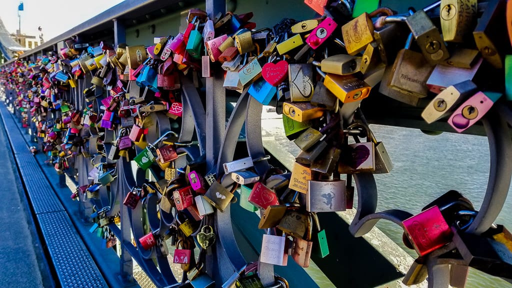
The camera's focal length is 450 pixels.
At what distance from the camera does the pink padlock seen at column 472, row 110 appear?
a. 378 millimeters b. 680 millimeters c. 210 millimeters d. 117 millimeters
a
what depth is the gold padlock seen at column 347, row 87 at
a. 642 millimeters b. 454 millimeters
b
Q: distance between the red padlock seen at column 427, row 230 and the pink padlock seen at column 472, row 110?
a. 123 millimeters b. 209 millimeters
a
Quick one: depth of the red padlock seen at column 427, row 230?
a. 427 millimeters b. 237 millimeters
a
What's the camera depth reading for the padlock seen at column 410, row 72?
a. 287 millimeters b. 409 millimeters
b
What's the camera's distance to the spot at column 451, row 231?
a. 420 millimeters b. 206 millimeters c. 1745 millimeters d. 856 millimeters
a
